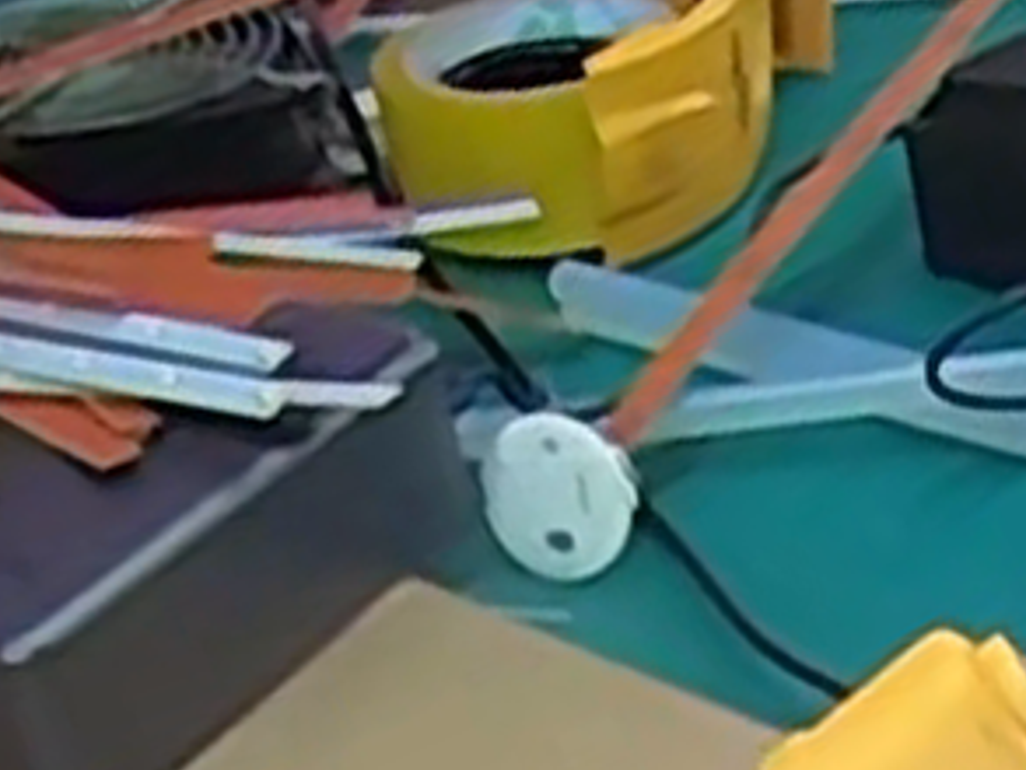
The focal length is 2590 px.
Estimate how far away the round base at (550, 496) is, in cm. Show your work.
Endpoints: (556, 411), (556, 583)
True size ≈ 4.0 cm
Size in pixels = 583 - 411 = 172 px
Distance = focal length · true size / size in pixels = 2590 · 4.0 / 172 = 60.2 cm
